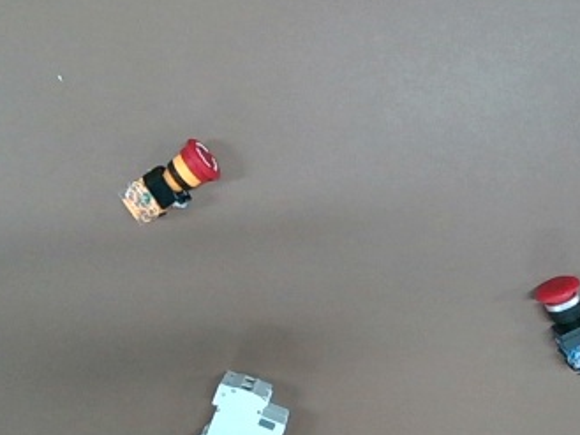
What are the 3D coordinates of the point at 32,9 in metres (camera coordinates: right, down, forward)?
(-0.209, -0.169, 0.591)

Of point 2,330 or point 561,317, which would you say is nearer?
point 561,317

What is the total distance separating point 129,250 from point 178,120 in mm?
121

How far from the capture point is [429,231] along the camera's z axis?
574mm

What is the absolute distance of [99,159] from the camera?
599 millimetres

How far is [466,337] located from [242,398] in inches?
7.89

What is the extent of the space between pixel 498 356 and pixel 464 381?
37 mm

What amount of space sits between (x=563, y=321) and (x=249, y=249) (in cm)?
27.2

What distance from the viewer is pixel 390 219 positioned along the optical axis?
0.58 meters

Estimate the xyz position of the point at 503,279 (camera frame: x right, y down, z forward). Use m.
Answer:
(0.183, 0.053, 0.572)

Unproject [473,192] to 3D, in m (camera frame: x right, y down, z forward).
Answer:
(0.154, -0.021, 0.567)

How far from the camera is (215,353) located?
0.61 m

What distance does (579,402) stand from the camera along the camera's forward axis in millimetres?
575

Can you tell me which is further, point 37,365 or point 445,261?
point 37,365

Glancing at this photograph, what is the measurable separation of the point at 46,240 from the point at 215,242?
0.15 metres

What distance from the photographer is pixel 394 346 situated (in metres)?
0.59

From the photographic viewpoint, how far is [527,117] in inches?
21.86

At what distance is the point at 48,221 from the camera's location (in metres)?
0.61

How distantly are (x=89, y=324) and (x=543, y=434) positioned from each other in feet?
1.37

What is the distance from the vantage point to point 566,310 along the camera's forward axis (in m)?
0.54

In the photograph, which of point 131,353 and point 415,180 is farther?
point 131,353
